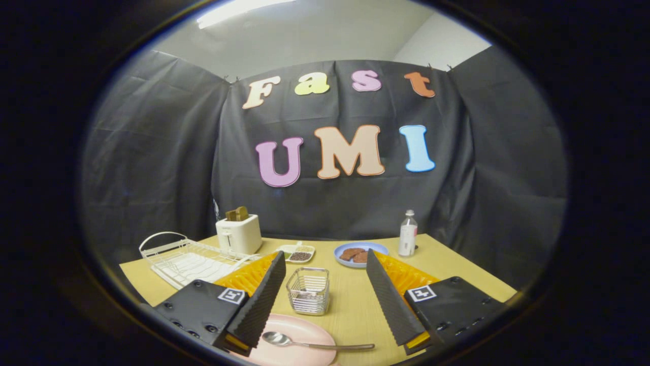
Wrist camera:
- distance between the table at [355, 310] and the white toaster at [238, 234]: 47.5 cm
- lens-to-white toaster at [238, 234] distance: 52.0 cm
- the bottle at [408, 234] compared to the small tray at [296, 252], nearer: the bottle
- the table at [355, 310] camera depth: 27.7 cm
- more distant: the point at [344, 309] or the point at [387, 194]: the point at [387, 194]
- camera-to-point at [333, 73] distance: 91.4 cm
